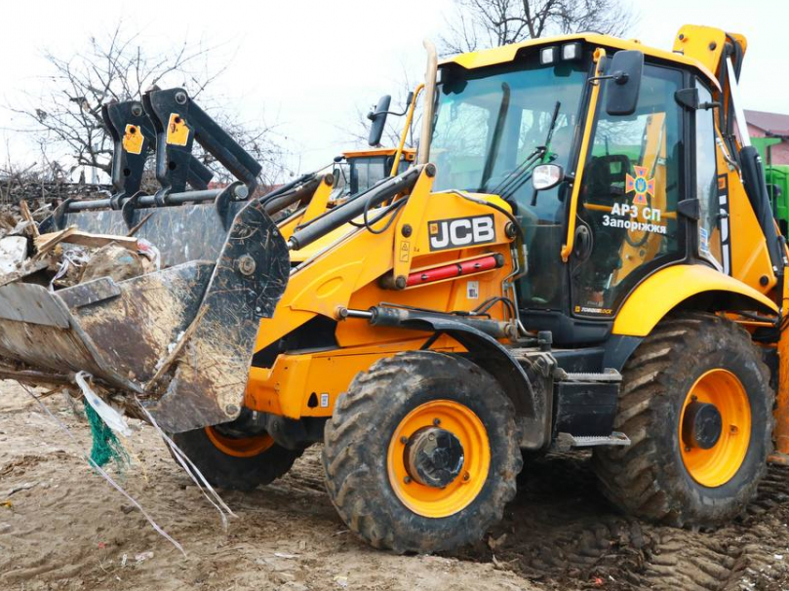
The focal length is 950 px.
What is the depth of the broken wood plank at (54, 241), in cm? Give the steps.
Opposite edges: (34, 239), (74, 229)
True size ~ 18.6 cm
Size in pixels = sqrt((74 - 34)**2 + (239 - 229)**2) = 41 px
Distance = focal length * true size / size in pixels = 950 * 18.6 / 41 = 431.0 cm
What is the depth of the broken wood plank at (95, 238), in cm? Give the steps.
Opposite edges: (67, 236), (137, 245)
True size ~ 32.9 cm
Size in pixels = sqrt((137 - 67)**2 + (245 - 236)**2) = 71 px
Distance = focal length * true size / size in pixels = 950 * 32.9 / 71 = 440.2 cm
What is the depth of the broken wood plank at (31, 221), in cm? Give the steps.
Opposite edges: (21, 199), (35, 238)
True size ~ 19.4 cm
Size in pixels = sqrt((35 - 21)**2 + (238 - 199)**2) = 41 px
Distance = focal length * true size / size in pixels = 950 * 19.4 / 41 = 449.5 cm
